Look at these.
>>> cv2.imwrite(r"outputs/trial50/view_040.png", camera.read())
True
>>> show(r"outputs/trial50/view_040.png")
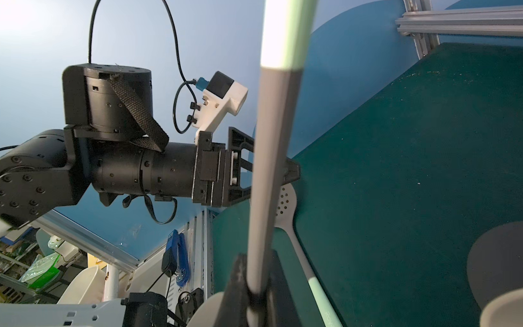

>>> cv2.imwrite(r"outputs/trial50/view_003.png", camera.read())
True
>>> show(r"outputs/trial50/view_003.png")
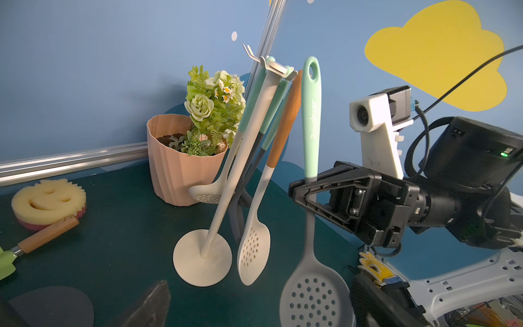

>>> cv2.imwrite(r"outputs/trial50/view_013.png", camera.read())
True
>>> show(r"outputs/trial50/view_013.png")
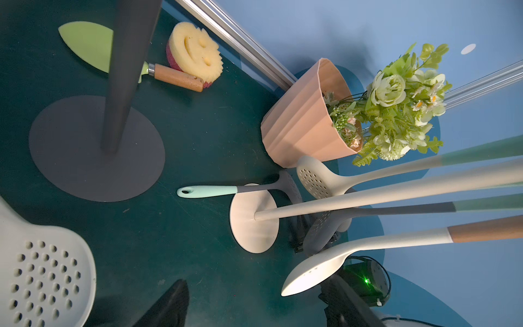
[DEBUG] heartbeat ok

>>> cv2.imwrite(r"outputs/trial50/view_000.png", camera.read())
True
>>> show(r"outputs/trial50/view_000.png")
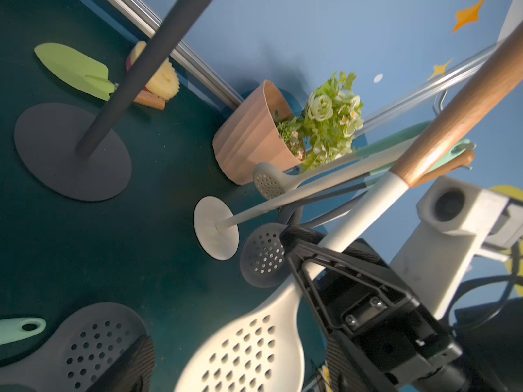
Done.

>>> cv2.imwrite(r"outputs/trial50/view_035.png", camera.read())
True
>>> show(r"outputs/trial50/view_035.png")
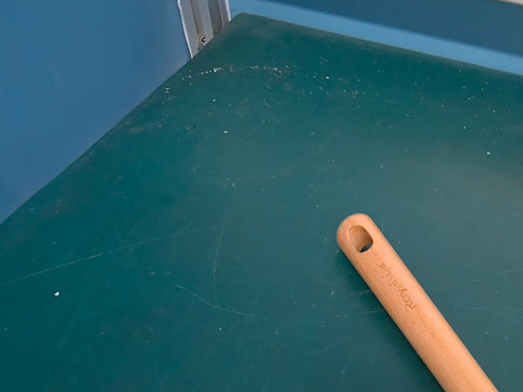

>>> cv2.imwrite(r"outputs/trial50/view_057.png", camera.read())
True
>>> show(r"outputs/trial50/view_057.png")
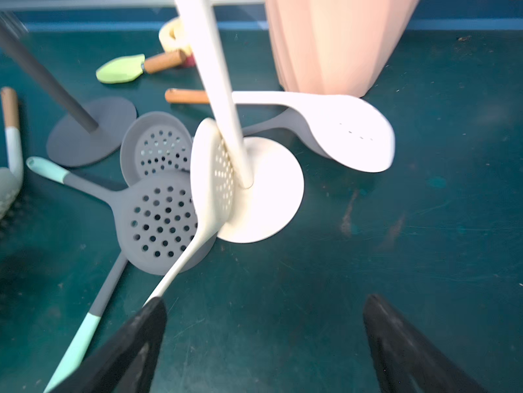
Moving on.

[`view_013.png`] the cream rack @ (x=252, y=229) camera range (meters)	0.38
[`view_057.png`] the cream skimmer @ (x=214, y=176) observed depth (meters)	0.19
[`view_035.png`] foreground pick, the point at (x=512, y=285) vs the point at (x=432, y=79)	point at (x=512, y=285)
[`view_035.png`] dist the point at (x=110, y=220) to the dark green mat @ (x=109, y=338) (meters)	0.07
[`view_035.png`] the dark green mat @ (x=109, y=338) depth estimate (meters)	0.21
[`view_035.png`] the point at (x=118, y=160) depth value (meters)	0.30
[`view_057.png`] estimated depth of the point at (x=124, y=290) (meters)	0.23
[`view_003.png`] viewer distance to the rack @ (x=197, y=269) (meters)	0.41
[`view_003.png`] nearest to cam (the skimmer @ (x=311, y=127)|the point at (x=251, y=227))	skimmer @ (x=311, y=127)
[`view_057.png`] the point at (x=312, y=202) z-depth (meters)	0.26
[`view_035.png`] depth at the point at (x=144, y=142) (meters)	0.32
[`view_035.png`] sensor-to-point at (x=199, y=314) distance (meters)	0.21
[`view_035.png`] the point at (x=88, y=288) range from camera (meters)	0.23
